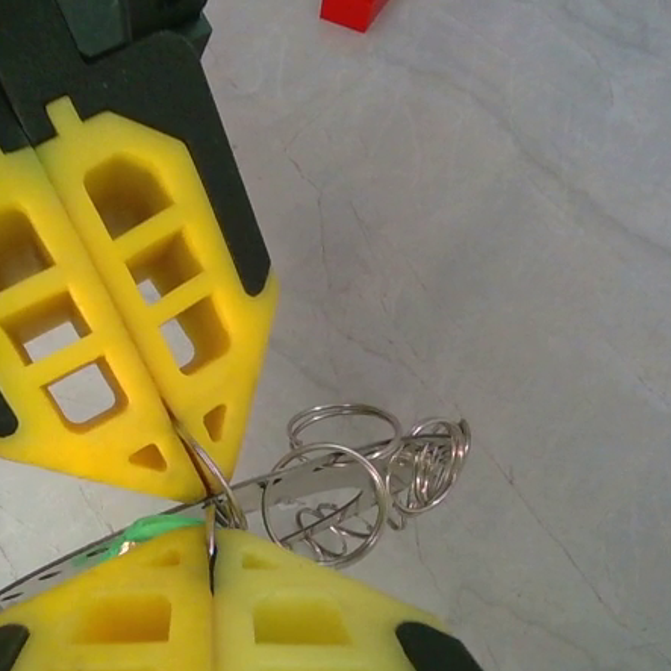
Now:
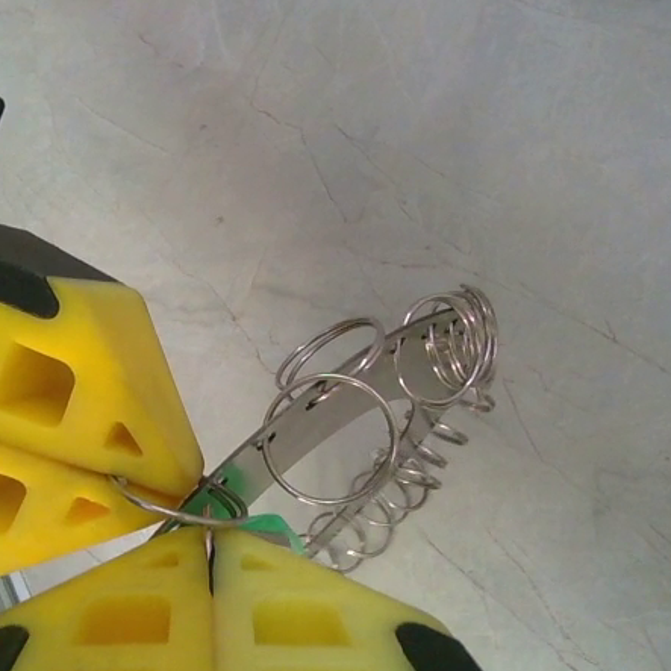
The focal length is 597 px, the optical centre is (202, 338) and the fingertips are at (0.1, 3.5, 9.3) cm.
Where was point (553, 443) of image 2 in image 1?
[434, 549]
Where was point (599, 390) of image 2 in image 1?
[486, 518]
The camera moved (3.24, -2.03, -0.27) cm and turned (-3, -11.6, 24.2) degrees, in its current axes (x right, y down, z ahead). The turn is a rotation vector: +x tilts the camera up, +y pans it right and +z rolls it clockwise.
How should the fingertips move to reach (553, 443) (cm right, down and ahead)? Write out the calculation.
Match in image 1: (434, 549)
Lens distortion: small
Corrected for the turn = (434, 549) rotated by (3, 11.6, -24.2) degrees = (650, 387)
Shift in x = 650 − 553 = 97 px
Pixels from centre = 650 − 202 = 448 px
Depth = (focal length × move right − pixels from centre × move ahead) ÷ shift = (597 × 3.24 − 448 × (-0.27)) ÷ 97 = (1934.28 − (-120.96)) ÷ 97 = 2055.24 ÷ 97 = 21.2 cm
Right of the camera = (x − centre x) × depth ÷ focal length = (553 − 202) × 21.2 ÷ 597 = 12.5 cm
Down from the camera = (y − centre y) × depth ÷ focal length = (443 − 338) × 21.2 ÷ 597 = 3.7 cm
From the fingertips = (right, down, depth) − fingertips = (12.5, 3.7, 21.2) − (0.1, 3.5, 9.3) = (12.4, 0.2, 11.9) cm
Between the fingers? no
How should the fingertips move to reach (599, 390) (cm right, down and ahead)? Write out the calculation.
Match in image 1: (486, 518)
Lens distortion: small
Corrected for the turn = (486, 518) rotated by (3, 11.6, -24.2) degrees = (697, 332)
Shift in x = 697 − 599 = 98 px
Pixels from centre = 697 − 202 = 495 px
Depth = (focal length × move right − pixels from centre × move ahead) ÷ shift = (597 × 3.24 − 495 × (-0.27)) ÷ 98 = (1934.28 − (-133.65)) ÷ 98 = 2067.93 ÷ 98 = 21.1 cm
Right of the camera = (x − centre x) × depth ÷ focal length = (599 − 202) × 21.1 ÷ 597 = 14.0 cm
Down from the camera = (y − centre y) × depth ÷ focal length = (390 − 338) × 21.1 ÷ 597 = 1.8 cm
From the fingertips = (right, down, depth) − fingertips = (14.0, 1.8, 21.1) − (0.1, 3.5, 9.3) = (13.9, -1.7, 11.8) cm
Between the fingers? no
